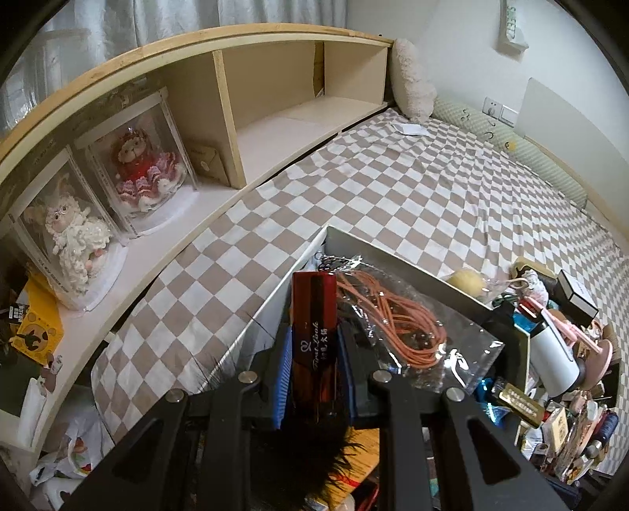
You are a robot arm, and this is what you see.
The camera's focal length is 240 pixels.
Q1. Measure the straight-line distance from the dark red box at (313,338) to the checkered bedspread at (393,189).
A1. 17.0 in

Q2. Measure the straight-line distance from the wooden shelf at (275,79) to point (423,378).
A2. 31.9 in

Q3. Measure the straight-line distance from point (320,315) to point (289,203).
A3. 12.8 in

